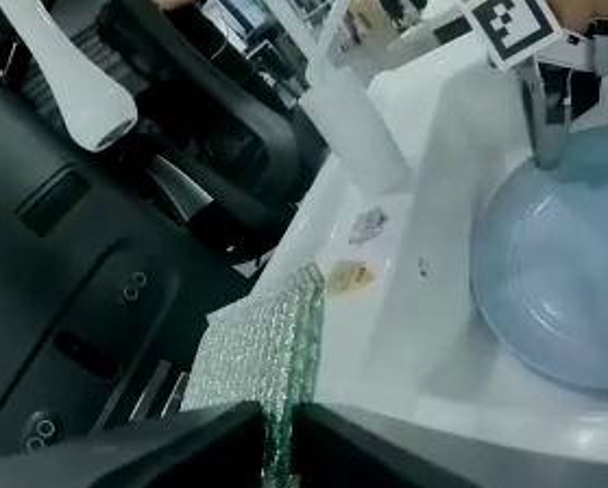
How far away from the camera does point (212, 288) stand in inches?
20.97

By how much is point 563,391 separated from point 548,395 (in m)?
0.013

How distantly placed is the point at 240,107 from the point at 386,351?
575 mm

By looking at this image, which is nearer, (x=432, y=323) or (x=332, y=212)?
(x=432, y=323)

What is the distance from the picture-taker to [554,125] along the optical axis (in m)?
0.274

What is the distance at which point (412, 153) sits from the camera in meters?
0.320

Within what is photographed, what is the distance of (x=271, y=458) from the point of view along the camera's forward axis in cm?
9.9

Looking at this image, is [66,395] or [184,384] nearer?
[66,395]

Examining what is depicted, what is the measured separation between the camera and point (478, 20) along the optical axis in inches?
9.17

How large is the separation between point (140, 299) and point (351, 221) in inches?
12.70

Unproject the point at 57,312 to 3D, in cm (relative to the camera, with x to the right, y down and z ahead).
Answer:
(-30.7, 8.7, 34.3)

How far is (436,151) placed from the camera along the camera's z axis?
32.5 cm

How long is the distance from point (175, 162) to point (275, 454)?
0.656 metres

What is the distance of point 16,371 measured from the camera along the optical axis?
28.8cm

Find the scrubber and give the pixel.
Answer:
(284, 340)

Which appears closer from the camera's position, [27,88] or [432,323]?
[432,323]

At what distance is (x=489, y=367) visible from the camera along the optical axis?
26.1 centimetres

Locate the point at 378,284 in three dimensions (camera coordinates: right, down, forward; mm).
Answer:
(55, 30, 240)
